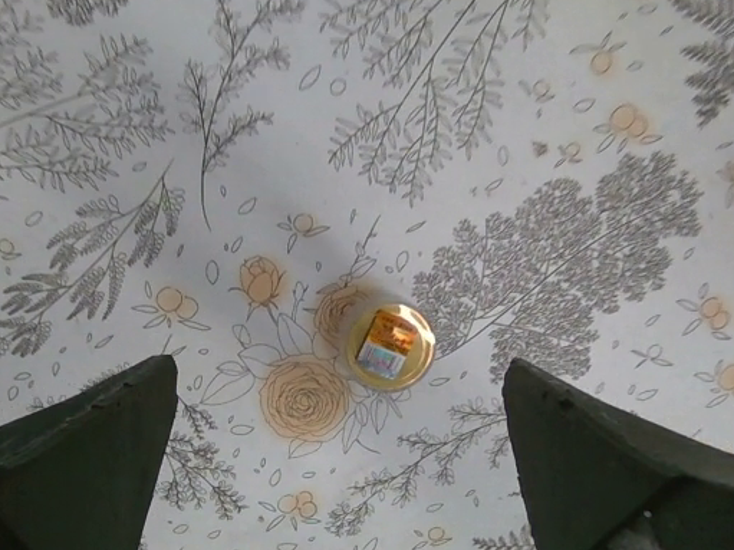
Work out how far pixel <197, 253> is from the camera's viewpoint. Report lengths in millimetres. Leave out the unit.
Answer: 228
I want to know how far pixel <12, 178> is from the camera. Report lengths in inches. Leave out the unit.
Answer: 8.4
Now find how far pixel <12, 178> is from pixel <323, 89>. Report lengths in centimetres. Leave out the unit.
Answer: 12.8
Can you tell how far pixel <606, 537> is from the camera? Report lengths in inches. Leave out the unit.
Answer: 3.6
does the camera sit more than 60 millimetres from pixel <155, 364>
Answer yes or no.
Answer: Yes
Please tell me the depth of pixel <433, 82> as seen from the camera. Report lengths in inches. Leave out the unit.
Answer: 8.9
